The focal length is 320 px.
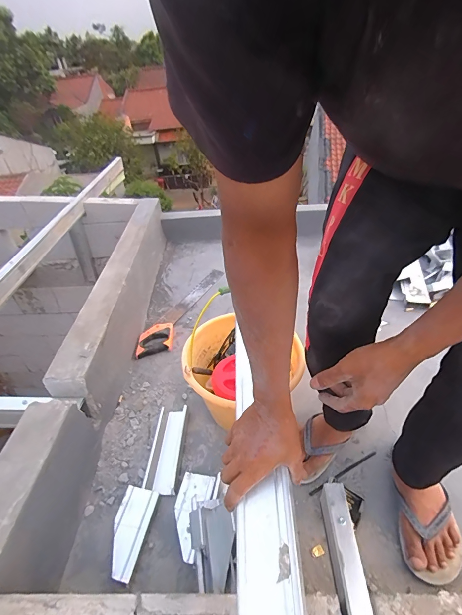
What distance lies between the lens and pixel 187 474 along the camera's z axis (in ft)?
2.467

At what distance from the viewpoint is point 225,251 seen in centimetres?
36.2

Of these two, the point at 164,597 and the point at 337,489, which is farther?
the point at 337,489

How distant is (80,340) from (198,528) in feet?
1.794

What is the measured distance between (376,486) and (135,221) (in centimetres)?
134.9

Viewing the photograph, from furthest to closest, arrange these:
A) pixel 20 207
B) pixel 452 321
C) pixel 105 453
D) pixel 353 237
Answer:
1. pixel 20 207
2. pixel 105 453
3. pixel 353 237
4. pixel 452 321

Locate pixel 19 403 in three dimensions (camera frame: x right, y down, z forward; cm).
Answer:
(-52.7, 24.0, 79.1)

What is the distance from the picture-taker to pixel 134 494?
71.7 centimetres

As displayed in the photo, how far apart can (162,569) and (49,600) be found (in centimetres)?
24.7

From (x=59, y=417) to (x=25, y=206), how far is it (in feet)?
4.998

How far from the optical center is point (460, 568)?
0.586 meters

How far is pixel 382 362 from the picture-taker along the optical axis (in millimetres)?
387

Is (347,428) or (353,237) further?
(347,428)

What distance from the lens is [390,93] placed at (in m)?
0.208

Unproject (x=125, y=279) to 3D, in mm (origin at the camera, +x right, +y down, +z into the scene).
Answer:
(-368, -100, 1109)

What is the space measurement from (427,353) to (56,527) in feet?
2.592

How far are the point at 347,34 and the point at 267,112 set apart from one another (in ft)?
0.199

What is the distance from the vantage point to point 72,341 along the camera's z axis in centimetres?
86.7

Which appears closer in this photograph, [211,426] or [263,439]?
[263,439]

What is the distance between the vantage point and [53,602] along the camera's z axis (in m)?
0.453

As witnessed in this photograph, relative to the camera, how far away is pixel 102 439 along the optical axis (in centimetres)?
83.5

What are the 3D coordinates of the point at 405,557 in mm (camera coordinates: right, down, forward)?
(334, 479, 606)

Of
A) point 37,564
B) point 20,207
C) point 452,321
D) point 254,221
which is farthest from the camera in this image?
point 20,207
